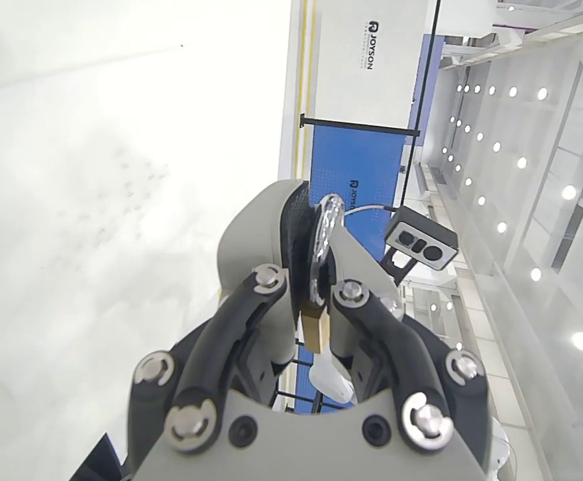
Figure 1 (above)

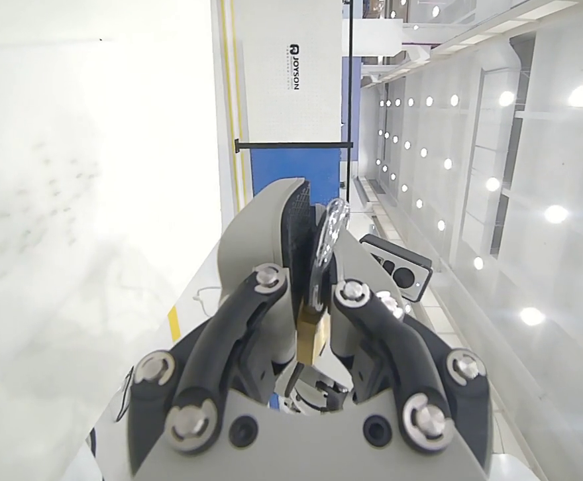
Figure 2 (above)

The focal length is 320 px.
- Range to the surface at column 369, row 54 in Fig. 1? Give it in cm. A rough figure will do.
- 255 centimetres.
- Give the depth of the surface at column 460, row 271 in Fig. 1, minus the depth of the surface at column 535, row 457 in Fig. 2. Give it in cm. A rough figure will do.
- 207 centimetres.
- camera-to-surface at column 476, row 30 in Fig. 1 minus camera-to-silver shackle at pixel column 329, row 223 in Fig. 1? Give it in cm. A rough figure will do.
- 477 centimetres.
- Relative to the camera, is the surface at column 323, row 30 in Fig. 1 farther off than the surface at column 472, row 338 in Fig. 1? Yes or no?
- No.
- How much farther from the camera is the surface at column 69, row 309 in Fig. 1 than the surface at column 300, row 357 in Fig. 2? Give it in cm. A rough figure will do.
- 15 centimetres.
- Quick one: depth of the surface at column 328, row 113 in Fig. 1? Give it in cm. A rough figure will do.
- 294 centimetres.
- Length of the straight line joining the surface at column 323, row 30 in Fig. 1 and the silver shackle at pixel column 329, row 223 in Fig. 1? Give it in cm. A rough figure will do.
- 309 centimetres.
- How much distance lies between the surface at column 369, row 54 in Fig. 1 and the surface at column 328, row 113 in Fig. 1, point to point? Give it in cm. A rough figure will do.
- 63 centimetres.
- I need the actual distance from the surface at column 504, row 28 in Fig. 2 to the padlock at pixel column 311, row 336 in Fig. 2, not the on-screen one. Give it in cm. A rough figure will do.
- 642 centimetres.
